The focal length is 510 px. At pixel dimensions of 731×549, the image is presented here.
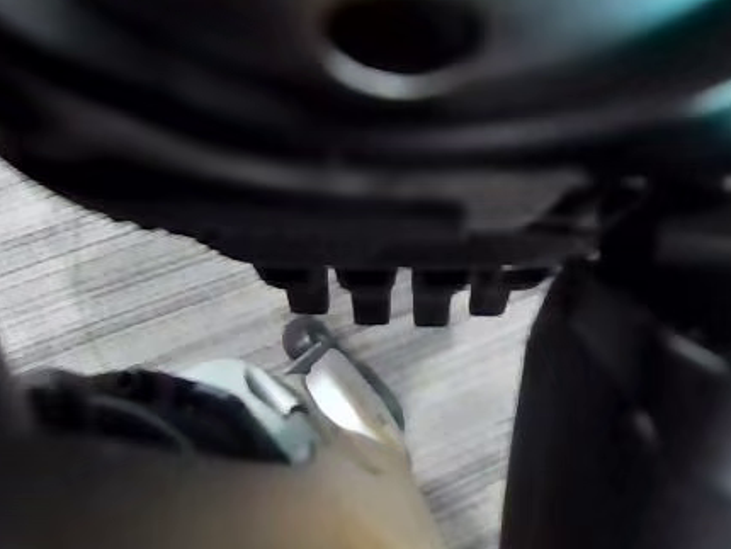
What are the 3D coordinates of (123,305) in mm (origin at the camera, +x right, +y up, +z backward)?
(-279, -38, -606)

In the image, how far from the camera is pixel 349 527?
0.080 m

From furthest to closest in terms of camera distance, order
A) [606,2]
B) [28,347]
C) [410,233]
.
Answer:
[28,347] > [410,233] > [606,2]

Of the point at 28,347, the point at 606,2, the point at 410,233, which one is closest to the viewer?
the point at 606,2

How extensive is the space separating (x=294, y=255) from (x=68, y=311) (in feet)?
2.008

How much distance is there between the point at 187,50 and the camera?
1.65 inches

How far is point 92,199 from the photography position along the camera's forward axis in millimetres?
58

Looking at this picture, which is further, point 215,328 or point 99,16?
point 215,328

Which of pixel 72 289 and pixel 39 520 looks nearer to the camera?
pixel 39 520

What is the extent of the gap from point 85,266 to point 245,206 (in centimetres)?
62.3

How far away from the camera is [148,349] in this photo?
612 mm

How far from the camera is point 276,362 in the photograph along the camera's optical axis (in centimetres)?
62.9

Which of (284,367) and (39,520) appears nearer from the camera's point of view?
(39,520)

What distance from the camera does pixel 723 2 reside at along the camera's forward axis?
3.6 centimetres

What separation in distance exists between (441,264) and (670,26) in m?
0.045

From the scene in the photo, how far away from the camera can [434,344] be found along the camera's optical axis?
2.113 feet

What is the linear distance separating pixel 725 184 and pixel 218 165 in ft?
0.144

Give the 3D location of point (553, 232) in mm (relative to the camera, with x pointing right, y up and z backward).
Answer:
(21, 5, -57)

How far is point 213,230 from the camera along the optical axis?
0.064 m

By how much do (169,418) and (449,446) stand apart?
2.025ft

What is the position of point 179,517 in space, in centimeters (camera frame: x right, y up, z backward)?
(-1.9, -2.4, -4.9)

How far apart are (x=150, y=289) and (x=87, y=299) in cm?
6.8

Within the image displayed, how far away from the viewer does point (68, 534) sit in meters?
0.043
